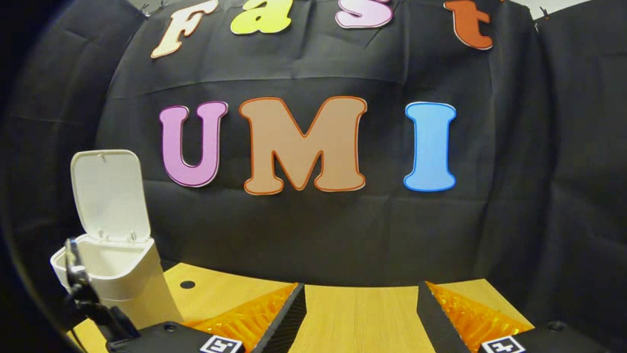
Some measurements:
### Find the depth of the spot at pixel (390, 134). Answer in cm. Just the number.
69.4

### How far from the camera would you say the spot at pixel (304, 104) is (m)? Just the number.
0.716

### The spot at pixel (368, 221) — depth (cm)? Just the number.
71.7

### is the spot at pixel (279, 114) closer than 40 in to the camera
yes

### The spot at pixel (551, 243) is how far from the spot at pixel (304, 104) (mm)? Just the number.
1037

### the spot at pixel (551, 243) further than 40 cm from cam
yes

